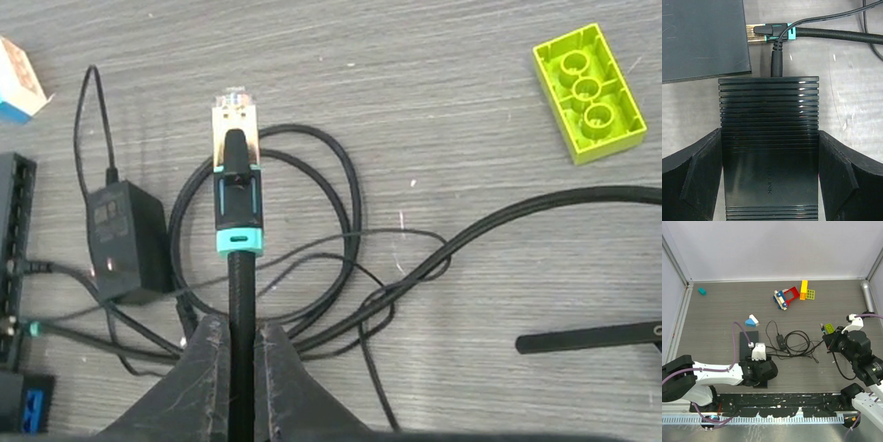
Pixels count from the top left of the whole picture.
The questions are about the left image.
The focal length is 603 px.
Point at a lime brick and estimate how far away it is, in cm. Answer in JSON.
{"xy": [588, 93], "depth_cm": 31.2}
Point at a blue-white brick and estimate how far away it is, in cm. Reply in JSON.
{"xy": [2, 76], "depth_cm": 47.0}
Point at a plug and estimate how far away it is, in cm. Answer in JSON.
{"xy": [238, 161], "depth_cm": 14.4}
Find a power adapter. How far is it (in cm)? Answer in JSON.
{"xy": [122, 241], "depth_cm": 36.8}
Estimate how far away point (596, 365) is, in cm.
29.2
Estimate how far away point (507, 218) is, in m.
0.31
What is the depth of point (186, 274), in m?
0.40
